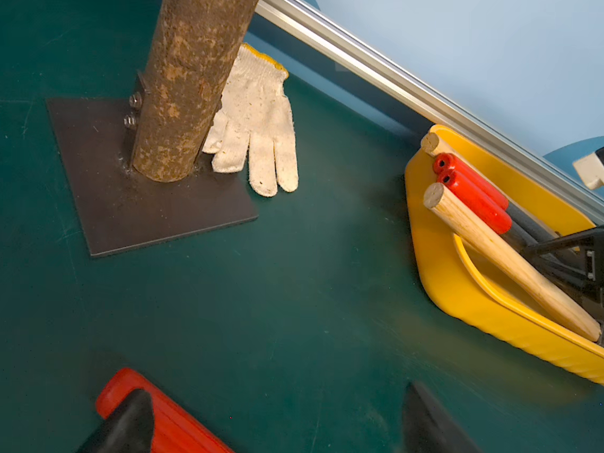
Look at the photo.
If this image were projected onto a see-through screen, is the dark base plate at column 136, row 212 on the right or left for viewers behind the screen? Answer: right
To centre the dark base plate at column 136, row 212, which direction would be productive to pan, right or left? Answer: left
